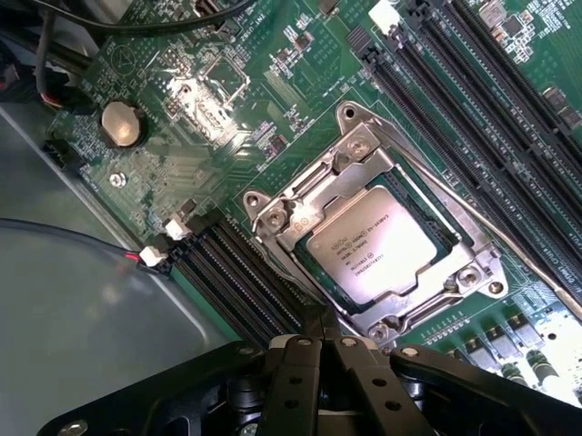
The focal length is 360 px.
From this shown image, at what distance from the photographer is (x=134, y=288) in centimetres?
16.8

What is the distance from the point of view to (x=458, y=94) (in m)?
0.132

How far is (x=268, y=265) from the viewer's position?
172 mm

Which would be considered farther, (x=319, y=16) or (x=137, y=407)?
(x=319, y=16)

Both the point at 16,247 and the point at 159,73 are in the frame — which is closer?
the point at 16,247

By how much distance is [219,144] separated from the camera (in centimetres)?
16.2

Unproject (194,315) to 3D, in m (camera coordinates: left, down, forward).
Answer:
(0.050, 0.048, 0.185)

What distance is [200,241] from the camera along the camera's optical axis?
17.2cm

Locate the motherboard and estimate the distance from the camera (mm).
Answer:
(227, 117), 157 mm

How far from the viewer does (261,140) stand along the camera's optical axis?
0.514ft

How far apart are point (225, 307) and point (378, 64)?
0.427 ft

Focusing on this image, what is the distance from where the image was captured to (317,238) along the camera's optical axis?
15.5 cm

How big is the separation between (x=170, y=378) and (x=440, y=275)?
110 millimetres

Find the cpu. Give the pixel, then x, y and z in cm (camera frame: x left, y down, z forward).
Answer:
(370, 242), at (-3.3, 0.8, 15.0)

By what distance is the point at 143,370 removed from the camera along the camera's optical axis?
0.146 metres

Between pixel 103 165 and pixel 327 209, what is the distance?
0.115m

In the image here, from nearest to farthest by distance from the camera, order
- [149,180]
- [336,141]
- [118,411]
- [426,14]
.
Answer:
1. [118,411]
2. [426,14]
3. [336,141]
4. [149,180]

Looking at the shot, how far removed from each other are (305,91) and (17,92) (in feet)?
0.386

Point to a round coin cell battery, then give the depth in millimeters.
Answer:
(121, 124), 164 millimeters

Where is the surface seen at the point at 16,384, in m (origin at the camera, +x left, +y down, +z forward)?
(0.086, 0.051, 0.111)
